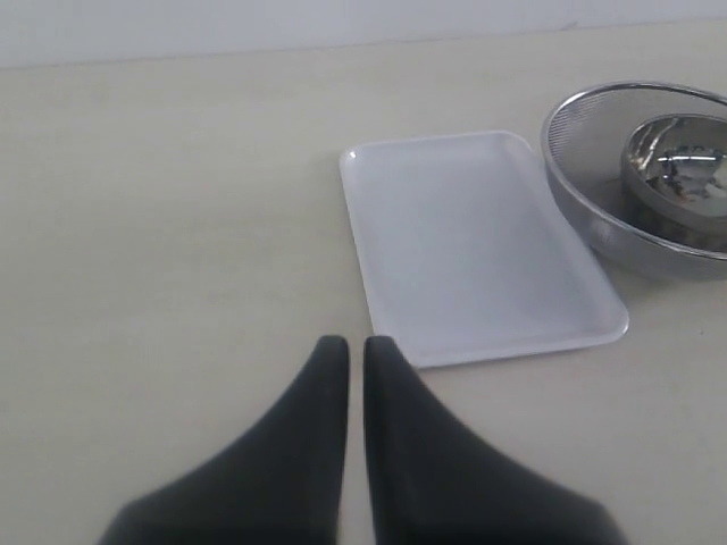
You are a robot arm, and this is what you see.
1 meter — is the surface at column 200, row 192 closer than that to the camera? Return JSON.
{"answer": true}
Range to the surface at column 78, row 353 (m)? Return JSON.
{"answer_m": 0.409}
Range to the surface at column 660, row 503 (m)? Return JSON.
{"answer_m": 0.342}
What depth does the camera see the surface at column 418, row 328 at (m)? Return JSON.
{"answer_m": 0.423}
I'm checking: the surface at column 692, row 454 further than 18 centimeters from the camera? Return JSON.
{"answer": true}
